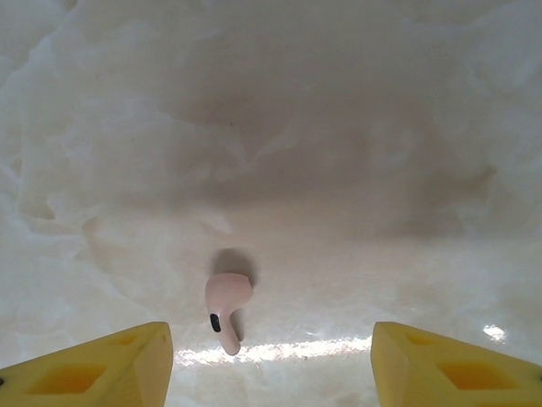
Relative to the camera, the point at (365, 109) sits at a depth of 0.111 m.
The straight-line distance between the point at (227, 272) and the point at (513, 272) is 0.095 m.
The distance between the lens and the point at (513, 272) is 0.115 m.
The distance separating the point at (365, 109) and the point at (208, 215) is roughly 0.063 m.
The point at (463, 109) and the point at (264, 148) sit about 0.061 m from each other.
